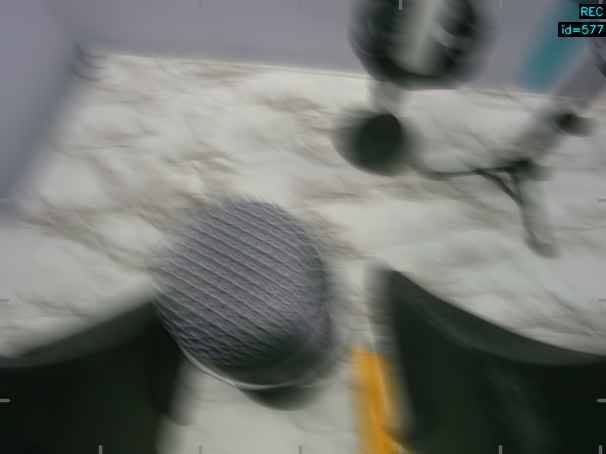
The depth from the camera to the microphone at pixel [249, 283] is 109 millimetres.
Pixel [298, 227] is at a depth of 121 millimetres.
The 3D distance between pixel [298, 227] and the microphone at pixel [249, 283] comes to 25 millimetres.
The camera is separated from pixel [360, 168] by 573 millimetres.
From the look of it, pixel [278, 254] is 114 millimetres from the camera.
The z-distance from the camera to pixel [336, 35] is 606 millimetres.
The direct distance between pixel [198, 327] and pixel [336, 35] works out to 615 millimetres.
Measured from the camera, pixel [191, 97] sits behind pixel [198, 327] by 548 millimetres.
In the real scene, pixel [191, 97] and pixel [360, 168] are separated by 327 millimetres, point to point.
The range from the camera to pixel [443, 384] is 81 millimetres.
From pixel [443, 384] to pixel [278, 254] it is 57 millimetres.
